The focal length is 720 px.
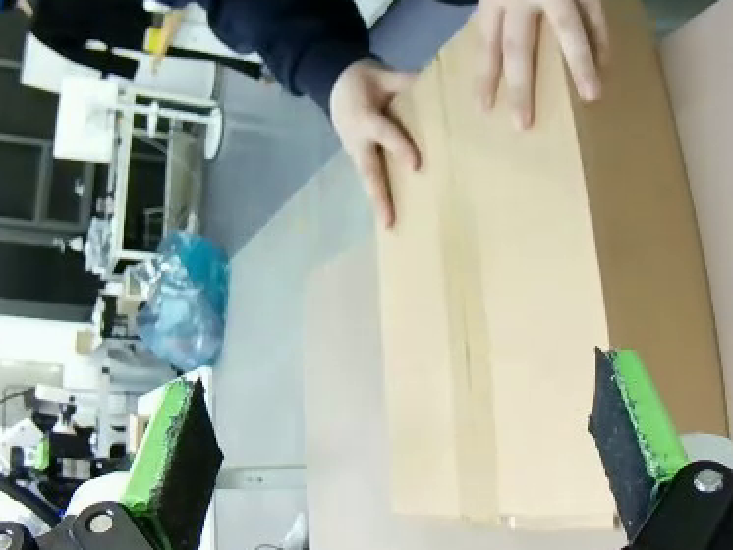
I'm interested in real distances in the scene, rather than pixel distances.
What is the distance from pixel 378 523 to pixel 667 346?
602 mm

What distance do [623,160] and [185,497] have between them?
0.37 meters

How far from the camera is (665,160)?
17.50 inches

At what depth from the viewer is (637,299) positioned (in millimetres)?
397

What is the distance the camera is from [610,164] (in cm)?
41.8

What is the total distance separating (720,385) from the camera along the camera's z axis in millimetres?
408

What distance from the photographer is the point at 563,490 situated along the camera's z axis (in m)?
0.42

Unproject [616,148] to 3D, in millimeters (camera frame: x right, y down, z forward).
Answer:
(156, -77, 424)

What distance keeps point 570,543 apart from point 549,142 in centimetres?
31.3

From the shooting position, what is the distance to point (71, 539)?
100mm

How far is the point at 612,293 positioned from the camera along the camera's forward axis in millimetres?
391

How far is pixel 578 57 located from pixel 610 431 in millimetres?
306

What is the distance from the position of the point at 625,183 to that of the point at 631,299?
75 millimetres

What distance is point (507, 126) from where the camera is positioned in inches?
18.39

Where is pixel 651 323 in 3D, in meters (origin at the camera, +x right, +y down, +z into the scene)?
(0.166, 0.030, 0.398)

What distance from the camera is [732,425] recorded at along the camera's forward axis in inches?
15.62

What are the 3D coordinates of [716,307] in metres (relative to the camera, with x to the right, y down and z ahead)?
(0.222, 0.023, 0.420)
